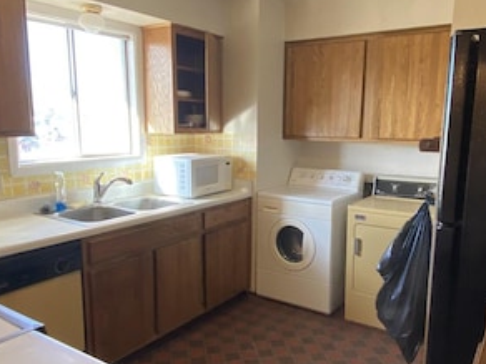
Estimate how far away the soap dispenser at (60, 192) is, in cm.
267.6
